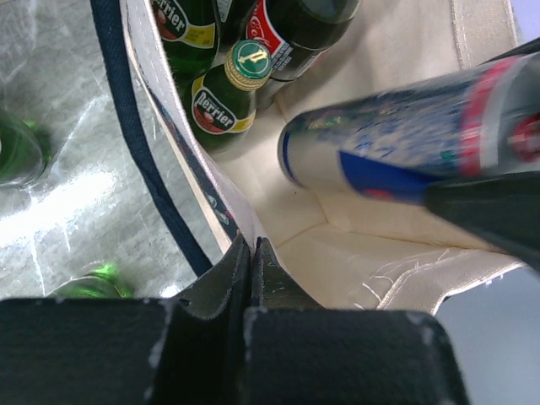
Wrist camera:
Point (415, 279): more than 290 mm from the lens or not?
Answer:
No
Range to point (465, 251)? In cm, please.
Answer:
Somewhere near 19.9 cm.
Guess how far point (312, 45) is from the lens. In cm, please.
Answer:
I'd estimate 22.2 cm.
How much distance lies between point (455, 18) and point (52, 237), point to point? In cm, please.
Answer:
Roughly 37.7 cm.
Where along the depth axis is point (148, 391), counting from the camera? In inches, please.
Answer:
It's roughly 1.2 in from the lens.
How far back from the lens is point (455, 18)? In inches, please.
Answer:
7.6 in, roughly.
